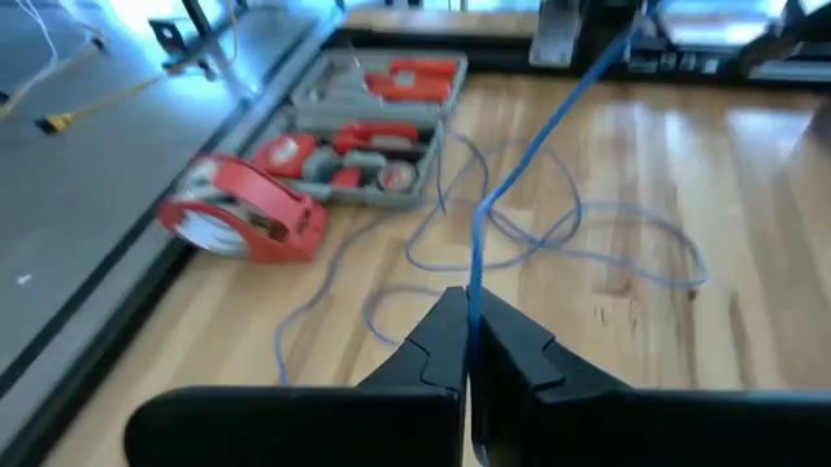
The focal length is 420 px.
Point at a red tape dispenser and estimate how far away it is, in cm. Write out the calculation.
Position in the image: (231, 212)
Edges: (181, 182), (315, 254)
Size in pixels = √((315 − 181)² + (254 − 182)²) = 152 px
Physical size ≈ 12.8 cm
Distance = focal length × physical size ÷ size in pixels = 420 × 12.8 ÷ 152 = 35.4 cm
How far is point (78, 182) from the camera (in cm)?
191.1
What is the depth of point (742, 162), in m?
0.416
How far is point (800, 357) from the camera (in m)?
0.295
